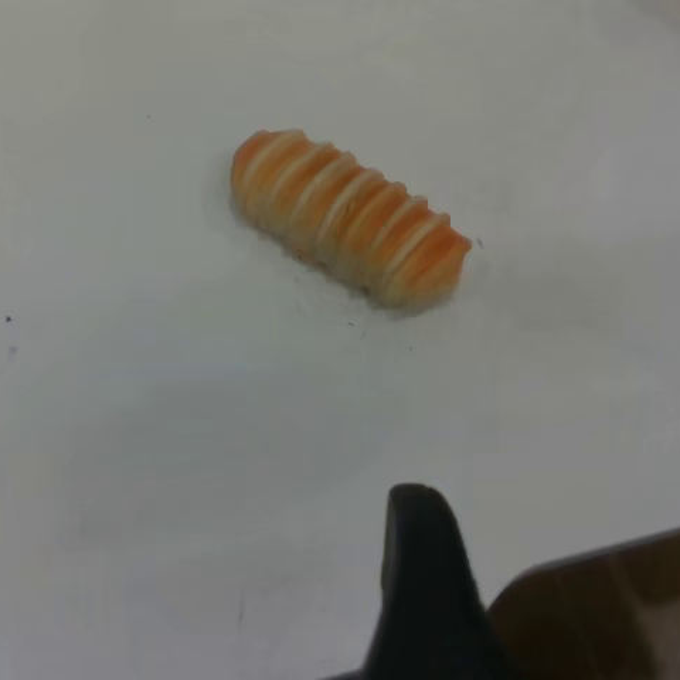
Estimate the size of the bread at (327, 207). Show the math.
Real size: about 14.6 cm
Edges: (235, 152), (455, 284)
Size in pixels = sqrt((455 - 235)^2 + (284 - 152)^2) = 257 px
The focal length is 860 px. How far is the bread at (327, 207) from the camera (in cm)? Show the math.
Depth = focal length * real size / size in pixels = 860 * 14.6 / 257 = 48.9 cm
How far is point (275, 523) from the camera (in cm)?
43.3
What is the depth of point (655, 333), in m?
0.473
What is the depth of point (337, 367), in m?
0.471
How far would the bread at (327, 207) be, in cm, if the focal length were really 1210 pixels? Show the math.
Depth = focal length * real size / size in pixels = 1210 * 14.6 / 257 = 68.7 cm
